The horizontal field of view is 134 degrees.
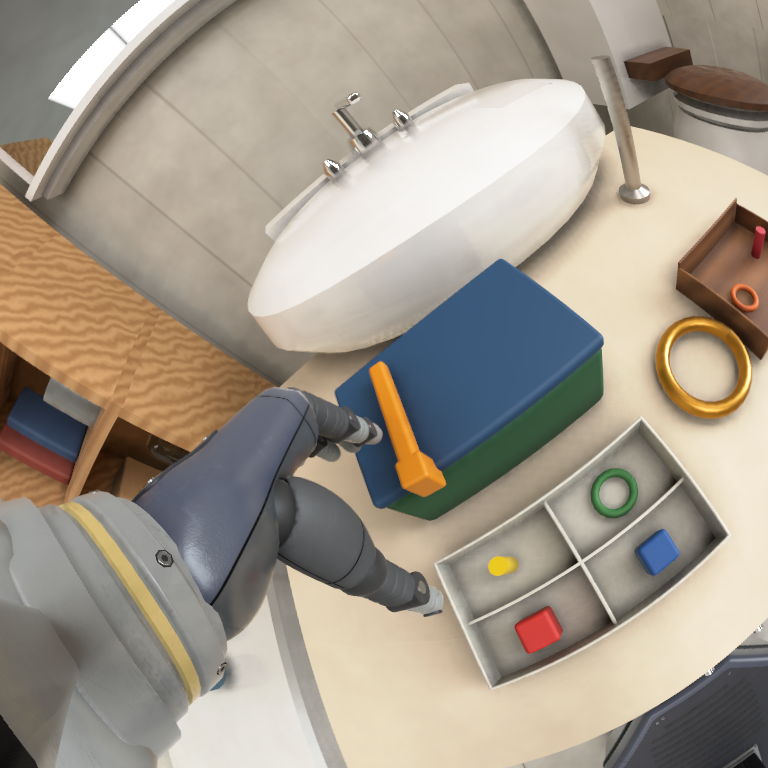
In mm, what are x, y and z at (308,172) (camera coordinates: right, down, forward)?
(-220, -617, 808)

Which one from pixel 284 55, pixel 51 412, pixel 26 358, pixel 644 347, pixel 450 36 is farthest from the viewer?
pixel 51 412

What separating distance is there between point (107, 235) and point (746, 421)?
1.37m

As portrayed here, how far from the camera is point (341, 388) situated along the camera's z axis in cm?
33.2

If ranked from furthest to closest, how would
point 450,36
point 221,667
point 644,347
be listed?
point 450,36
point 644,347
point 221,667

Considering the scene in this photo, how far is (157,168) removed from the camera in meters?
0.63

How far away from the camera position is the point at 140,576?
4.3 centimetres

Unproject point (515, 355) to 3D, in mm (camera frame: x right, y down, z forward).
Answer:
(100, -22, 236)

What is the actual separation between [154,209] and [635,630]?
1.25 meters

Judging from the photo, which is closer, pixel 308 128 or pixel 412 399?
pixel 412 399

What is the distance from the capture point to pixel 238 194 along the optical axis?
0.78 metres

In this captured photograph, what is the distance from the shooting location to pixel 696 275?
24.0cm

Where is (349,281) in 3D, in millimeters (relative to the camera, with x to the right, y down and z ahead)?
(-39, -115, 357)

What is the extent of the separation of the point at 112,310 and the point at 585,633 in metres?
1.00

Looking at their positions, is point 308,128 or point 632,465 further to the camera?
point 308,128

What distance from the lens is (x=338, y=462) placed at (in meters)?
0.43

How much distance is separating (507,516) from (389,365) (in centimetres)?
18.2

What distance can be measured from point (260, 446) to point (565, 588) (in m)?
0.27

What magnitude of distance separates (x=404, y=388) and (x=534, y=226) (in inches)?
9.97

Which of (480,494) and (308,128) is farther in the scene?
(308,128)

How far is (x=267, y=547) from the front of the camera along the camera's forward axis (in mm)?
74

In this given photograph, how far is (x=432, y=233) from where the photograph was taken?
318mm

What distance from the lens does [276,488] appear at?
9.1 centimetres
